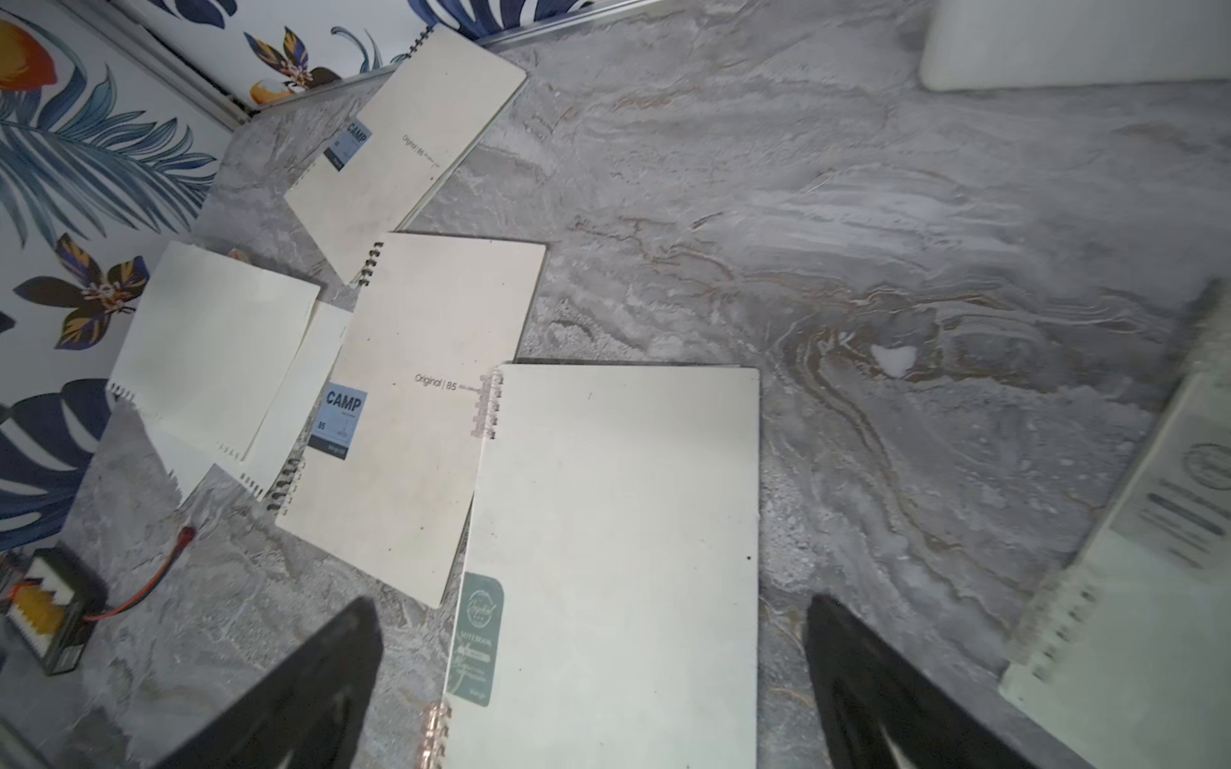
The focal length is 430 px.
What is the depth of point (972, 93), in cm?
27.6
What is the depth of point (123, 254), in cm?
58.4
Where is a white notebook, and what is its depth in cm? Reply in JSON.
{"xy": [604, 655], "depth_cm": 25.2}
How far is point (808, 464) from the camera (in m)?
0.245
